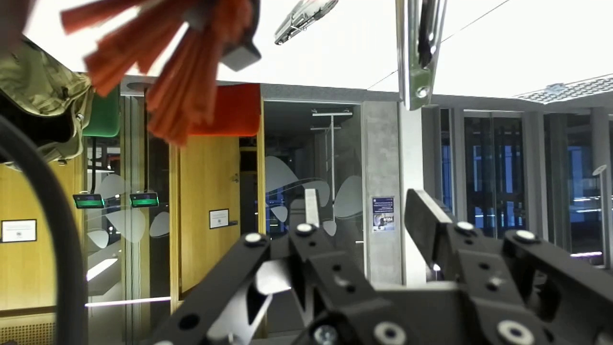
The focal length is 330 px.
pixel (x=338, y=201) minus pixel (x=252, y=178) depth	-64 cm
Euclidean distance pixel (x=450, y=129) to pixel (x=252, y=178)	293 cm
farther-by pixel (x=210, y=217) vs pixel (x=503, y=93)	319 cm
